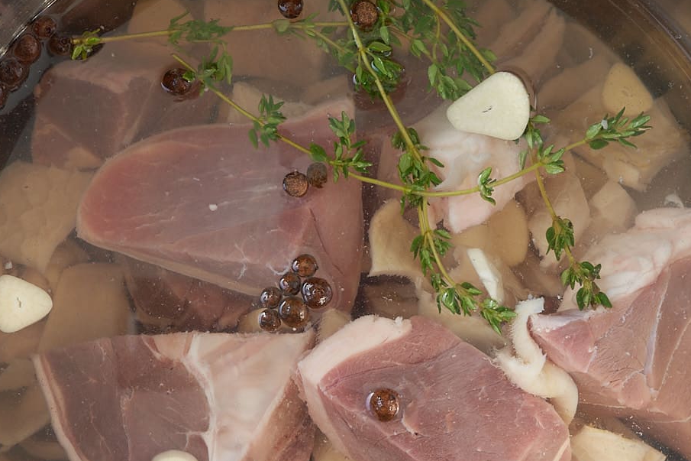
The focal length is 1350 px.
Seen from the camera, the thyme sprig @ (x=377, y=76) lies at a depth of 306 mm.
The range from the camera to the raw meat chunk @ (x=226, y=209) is 316 mm.
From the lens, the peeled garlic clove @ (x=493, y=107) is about 310 mm away.
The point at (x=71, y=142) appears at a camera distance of 317 mm.
